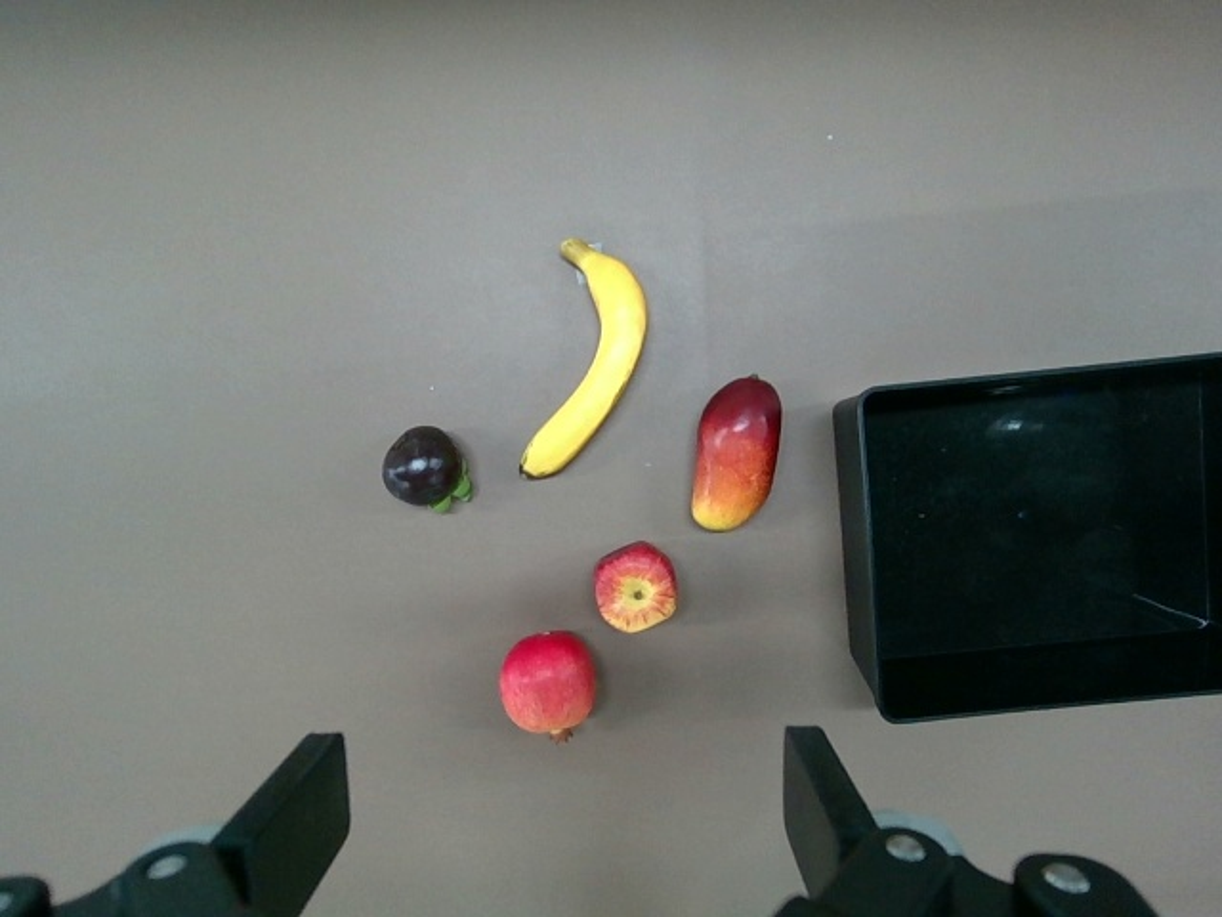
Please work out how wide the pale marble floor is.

I can't find the pale marble floor in this picture.

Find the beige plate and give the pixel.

I'd need a view that shows the beige plate, and this one doesn't.

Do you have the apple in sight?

Yep

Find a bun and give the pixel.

The camera can't see the bun from here.

